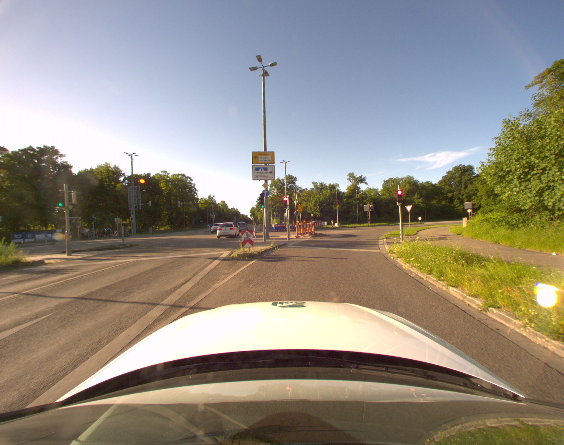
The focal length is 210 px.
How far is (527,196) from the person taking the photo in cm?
1003

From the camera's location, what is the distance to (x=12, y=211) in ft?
107

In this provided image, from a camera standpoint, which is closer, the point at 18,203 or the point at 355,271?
the point at 355,271

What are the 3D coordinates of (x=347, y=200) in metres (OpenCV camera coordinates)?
(20.62, -6.75, 70.67)

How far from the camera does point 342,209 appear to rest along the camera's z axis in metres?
66.9

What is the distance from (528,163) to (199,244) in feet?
56.7

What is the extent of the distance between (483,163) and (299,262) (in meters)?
11.7

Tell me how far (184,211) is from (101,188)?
30.2 metres

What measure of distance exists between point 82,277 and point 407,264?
31.9ft

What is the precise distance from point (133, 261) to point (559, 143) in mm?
16916

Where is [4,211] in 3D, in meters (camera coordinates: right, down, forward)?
(-42.56, -1.50, 31.94)

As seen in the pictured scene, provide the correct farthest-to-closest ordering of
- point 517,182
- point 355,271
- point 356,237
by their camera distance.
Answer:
point 356,237 → point 517,182 → point 355,271

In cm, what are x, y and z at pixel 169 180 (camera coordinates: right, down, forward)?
(-3884, -1353, 7031)

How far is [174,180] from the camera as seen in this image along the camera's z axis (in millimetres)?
68803

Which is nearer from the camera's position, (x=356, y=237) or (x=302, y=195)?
(x=356, y=237)

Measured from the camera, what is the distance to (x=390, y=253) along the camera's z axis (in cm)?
900

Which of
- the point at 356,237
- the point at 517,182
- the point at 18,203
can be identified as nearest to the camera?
the point at 517,182

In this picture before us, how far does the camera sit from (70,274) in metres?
6.37

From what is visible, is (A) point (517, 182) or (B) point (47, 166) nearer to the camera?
(A) point (517, 182)

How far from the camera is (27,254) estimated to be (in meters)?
7.93

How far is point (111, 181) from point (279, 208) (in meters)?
48.5

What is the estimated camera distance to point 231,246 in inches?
499

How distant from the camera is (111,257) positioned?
9.50 meters
